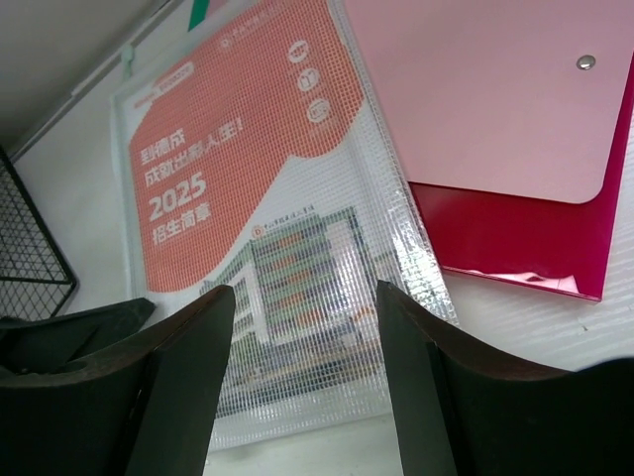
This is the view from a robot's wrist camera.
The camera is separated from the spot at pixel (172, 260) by 30 centimeters.
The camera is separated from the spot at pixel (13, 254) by 49 centimeters.
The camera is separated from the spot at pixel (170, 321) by 10 centimeters.
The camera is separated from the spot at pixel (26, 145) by 51 centimeters.
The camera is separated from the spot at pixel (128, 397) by 7 centimeters.
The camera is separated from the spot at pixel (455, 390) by 6 centimeters.
